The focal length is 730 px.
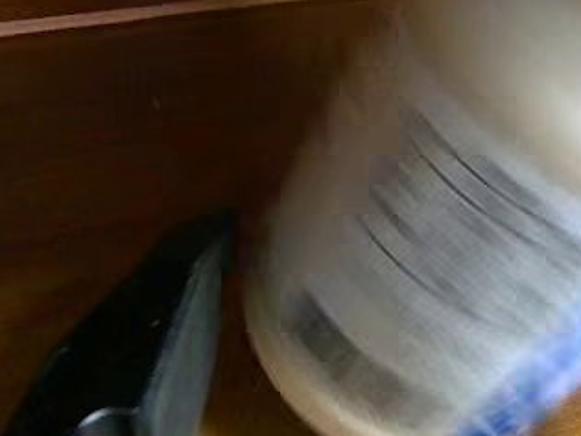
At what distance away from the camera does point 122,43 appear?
156 millimetres

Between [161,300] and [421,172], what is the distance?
0.032 meters

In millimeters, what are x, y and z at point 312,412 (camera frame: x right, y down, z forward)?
(3, 26, 98)

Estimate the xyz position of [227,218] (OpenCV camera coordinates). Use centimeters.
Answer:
(-0.8, 0.0, 10.0)

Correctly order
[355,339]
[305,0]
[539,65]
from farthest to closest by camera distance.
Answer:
1. [305,0]
2. [355,339]
3. [539,65]

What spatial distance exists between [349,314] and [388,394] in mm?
11

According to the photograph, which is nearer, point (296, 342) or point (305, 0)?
point (296, 342)

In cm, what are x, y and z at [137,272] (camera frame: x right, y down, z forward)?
(-1.8, 0.6, 9.0)

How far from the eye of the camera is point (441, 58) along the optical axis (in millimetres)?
74

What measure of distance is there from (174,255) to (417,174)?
32mm

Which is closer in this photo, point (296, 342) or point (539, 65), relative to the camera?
point (539, 65)

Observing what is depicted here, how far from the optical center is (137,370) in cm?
7.6

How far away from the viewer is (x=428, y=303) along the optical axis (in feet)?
0.257

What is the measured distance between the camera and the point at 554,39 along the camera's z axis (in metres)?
0.065

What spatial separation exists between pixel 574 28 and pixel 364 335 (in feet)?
0.137

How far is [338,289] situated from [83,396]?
0.097ft

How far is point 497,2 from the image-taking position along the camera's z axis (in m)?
0.068

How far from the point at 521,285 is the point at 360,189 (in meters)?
0.021

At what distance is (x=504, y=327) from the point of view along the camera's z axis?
0.076 metres

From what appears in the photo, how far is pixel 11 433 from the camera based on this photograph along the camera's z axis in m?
0.072

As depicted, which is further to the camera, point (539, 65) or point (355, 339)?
point (355, 339)

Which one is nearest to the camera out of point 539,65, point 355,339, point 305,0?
point 539,65

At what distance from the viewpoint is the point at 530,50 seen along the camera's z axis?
66 millimetres
